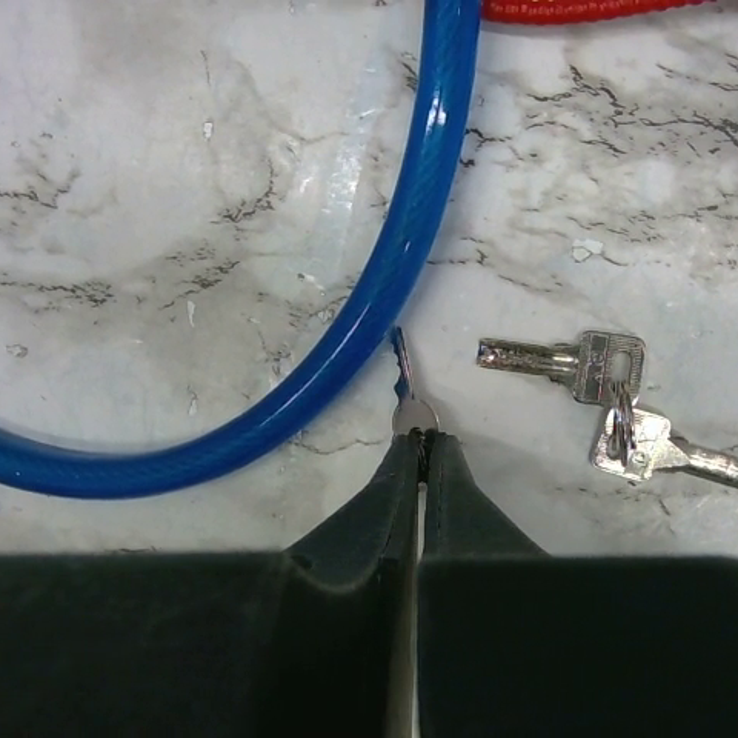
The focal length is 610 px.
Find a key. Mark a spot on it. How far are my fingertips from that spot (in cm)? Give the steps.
Where the fingertips would meet: at (429, 452), depth ≈ 14.9 cm
Key: at (589, 365), depth ≈ 15.2 cm
Forward = object depth − fingertip depth = 15.2 − 14.9 = 0.3 cm
Right of the fingertips ≈ 4.0 cm
Down from the fingertips ≈ -2.1 cm
Straight-line distance = √(forward² + right² + down²) = √(0.3² + 4.0² + (-2.1)²) = 4.5 cm
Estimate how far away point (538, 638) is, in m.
0.031
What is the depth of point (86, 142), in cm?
15.3
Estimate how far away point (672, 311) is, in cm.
14.9
